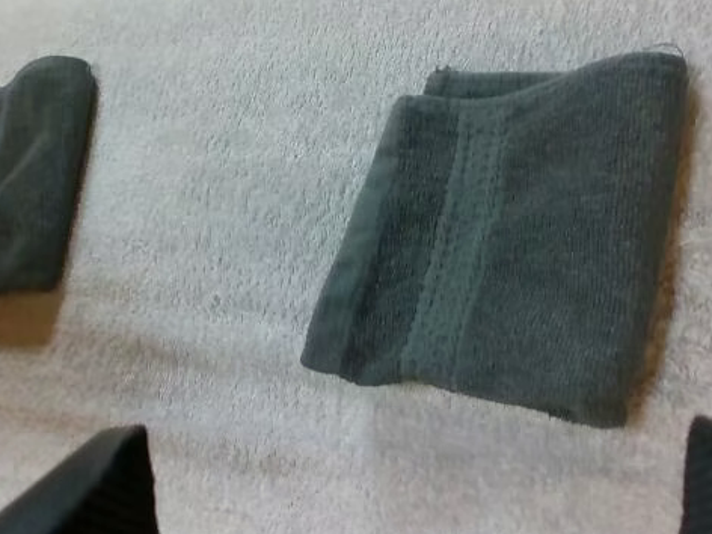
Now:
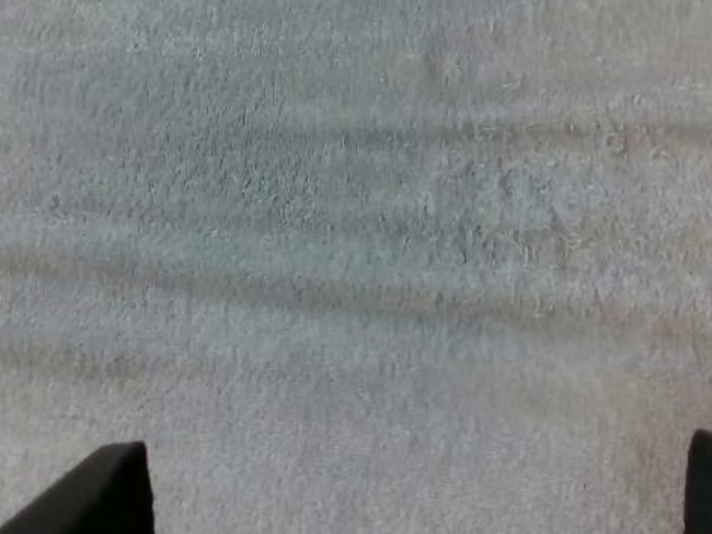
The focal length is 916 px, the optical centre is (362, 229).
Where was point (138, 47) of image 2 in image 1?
[297, 157]
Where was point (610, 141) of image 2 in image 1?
out of view
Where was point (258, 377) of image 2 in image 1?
[407, 483]
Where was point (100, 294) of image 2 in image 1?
[254, 391]
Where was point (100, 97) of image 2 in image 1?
[260, 203]
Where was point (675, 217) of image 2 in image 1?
out of view
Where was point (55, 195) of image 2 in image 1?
[215, 294]
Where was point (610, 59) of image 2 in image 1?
out of view
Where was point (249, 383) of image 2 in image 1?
[398, 488]
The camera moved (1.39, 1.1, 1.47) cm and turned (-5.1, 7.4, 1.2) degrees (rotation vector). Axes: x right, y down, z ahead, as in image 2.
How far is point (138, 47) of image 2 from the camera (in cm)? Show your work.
In image 1: (297, 157)
Lens distortion: small
With the camera's turn undone = (297, 157) rotated by (5.1, -7.4, -1.2) degrees = (172, 75)
Parallax in x = 172 - 138 = 34 px
Pixels from centre = 172 - 362 = -190 px
Depth = (focal length × move right - pixels from centre × move ahead) / parallax = (916 × 1.39 - (-190) × 1.47) / 34 = (1273.24 - (-279.3)) / 34 = 1552.54 / 34 = 45.7 cm
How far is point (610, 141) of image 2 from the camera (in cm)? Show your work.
In image 1: out of view, so can't triangulate
Depth ≈ 35.1 cm
